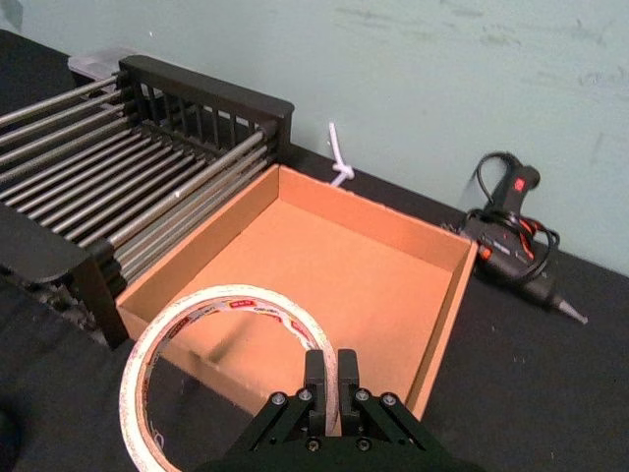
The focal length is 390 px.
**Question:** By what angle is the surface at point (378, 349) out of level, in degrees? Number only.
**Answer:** 0

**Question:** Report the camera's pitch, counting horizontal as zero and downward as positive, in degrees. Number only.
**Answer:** 42

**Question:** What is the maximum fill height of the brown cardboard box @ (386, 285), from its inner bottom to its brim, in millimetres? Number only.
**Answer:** 38

